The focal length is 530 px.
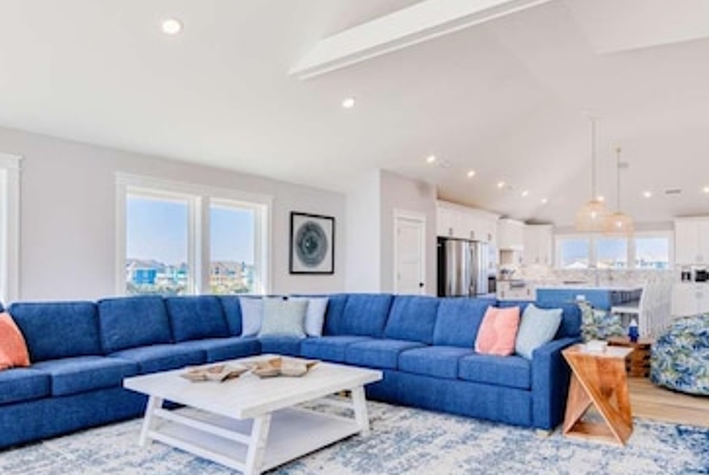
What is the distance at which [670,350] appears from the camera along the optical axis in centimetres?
458

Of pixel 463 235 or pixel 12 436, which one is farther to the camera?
pixel 463 235

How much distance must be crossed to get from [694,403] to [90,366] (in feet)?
15.4

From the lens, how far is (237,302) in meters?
5.49

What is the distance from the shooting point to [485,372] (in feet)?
12.4

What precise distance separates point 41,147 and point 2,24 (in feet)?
4.77

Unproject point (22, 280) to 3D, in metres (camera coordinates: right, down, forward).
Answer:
(-2.73, 0.38, 4.71)

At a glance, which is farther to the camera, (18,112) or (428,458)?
(18,112)

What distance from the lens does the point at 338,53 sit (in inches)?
174

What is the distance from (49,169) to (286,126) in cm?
213

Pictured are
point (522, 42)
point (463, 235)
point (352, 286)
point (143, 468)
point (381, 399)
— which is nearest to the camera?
point (143, 468)

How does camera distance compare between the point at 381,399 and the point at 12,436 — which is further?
the point at 381,399

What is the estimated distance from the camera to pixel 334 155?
6459mm

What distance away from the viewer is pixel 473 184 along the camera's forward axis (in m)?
8.46

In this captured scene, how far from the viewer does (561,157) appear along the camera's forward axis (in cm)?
883

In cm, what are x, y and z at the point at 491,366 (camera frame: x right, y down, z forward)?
(100, 94, 375)

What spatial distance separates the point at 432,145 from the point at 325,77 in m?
2.20

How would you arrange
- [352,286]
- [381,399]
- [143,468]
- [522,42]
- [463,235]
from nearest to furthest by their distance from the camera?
[143,468] → [381,399] → [522,42] → [352,286] → [463,235]

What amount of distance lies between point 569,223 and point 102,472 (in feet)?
34.3

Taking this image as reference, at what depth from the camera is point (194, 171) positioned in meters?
6.02

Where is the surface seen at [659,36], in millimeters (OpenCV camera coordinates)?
(2267, -1482, 3875)

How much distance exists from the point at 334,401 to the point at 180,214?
120 inches

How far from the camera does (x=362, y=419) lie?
3505 mm
